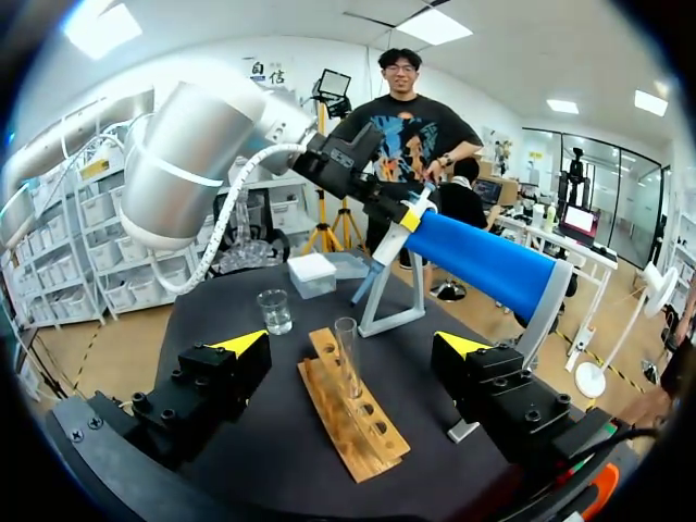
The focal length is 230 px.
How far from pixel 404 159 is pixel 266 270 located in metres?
0.775

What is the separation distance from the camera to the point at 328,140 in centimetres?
25.8

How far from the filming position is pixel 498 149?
3614mm

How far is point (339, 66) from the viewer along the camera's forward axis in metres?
1.958

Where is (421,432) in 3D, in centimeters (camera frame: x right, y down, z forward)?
(10.2, 26.4, 25.3)

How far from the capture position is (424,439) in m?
0.239

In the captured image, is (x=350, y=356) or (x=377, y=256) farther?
(x=377, y=256)

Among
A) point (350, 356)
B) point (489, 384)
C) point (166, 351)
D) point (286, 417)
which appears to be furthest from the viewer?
point (166, 351)

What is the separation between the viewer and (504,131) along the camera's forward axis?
353.7cm

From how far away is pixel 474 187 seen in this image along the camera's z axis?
6.279 ft

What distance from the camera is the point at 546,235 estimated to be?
3.723ft

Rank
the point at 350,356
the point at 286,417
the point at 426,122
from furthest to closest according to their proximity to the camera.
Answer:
the point at 426,122, the point at 286,417, the point at 350,356

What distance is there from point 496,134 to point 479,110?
731 mm

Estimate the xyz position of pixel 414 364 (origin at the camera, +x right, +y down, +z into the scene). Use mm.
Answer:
(116, 206, 380)

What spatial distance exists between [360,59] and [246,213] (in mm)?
2266

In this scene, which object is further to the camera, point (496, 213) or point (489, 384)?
point (496, 213)

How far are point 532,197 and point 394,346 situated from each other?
389.7cm

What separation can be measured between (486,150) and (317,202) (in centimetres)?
341.0

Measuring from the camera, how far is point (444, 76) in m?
2.551

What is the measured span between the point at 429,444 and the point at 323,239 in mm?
1830

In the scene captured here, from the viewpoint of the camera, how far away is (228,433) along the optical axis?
0.235 metres

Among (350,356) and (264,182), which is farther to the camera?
(264,182)

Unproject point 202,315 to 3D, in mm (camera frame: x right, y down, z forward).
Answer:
(-396, 164, 498)
